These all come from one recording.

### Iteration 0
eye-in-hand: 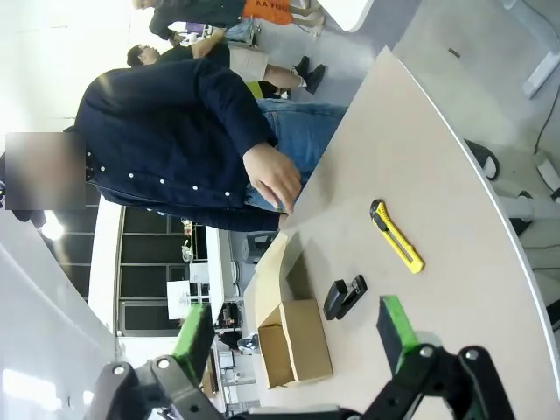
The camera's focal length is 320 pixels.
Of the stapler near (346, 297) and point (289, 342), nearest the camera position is the stapler near (346, 297).
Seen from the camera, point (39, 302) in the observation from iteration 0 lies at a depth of 238 centimeters.

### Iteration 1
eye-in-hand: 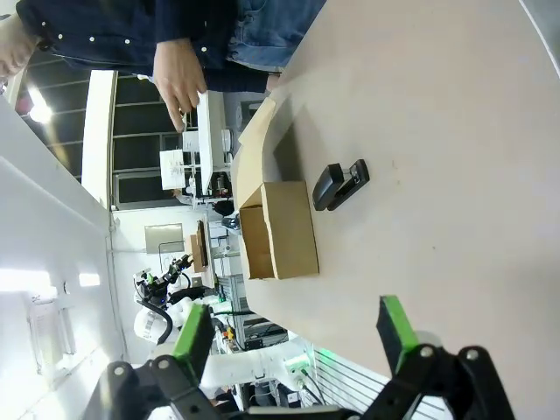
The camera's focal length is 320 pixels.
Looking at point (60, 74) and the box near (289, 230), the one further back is point (60, 74).
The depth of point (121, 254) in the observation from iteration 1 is 577 centimeters.
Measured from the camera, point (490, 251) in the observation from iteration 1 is 24 centimeters away.
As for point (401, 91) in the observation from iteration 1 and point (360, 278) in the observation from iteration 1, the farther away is point (360, 278) in the observation from iteration 1.
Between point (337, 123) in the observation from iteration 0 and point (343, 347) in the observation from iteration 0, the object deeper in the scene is point (337, 123) in the observation from iteration 0.
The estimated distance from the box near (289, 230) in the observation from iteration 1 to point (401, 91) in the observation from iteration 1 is 33 centimeters.
